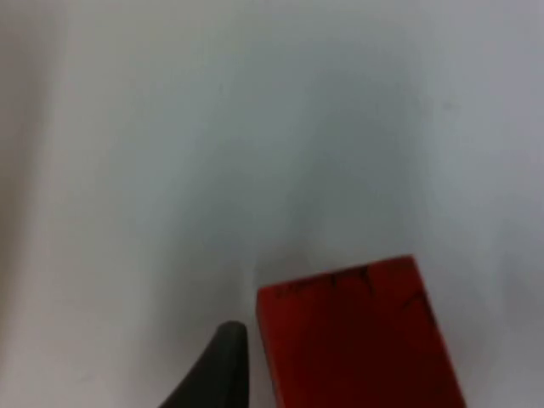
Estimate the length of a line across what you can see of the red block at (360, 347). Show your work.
Real size ≈ 4.9 cm
Edges: (270, 368), (439, 330)
Apparent size = √((439 - 270)² + (368 - 330)²) = 173 px
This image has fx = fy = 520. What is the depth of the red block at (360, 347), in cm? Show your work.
Distance from the camera = focal length · real size / apparent size = 520 · 4.9 / 173 = 14.7 cm
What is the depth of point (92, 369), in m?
0.18
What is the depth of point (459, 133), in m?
0.23
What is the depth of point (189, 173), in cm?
21.5
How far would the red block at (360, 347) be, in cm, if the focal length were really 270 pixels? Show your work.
Distance from the camera = focal length · real size / apparent size = 270 · 4.9 / 173 = 7.6 cm
